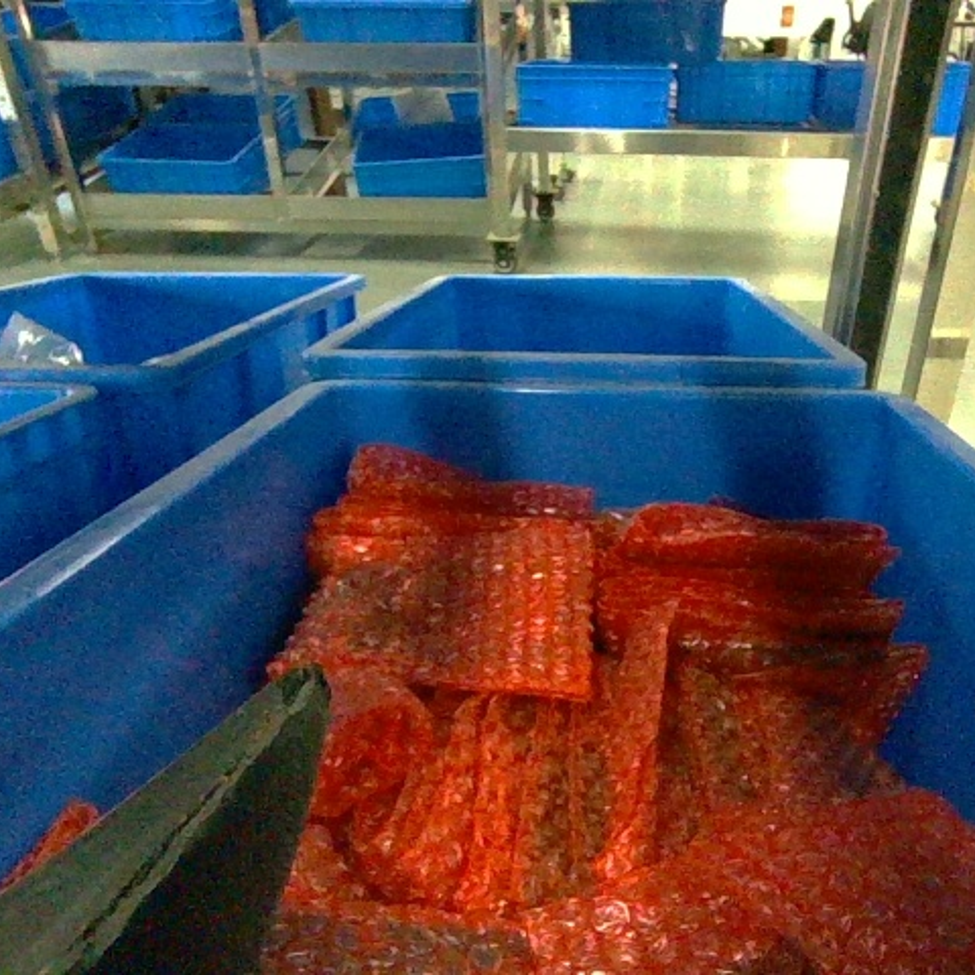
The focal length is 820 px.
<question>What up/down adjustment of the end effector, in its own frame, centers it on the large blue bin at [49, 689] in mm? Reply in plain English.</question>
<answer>Looking through the wrist camera, the vertical separation between the gripper's forward line and the large blue bin at [49, 689] is 99 millimetres down.</answer>
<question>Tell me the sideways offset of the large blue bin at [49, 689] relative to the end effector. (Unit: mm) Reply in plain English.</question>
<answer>In the left-right direction, the large blue bin at [49, 689] is displaced from the claw by 168 millimetres to the left.</answer>
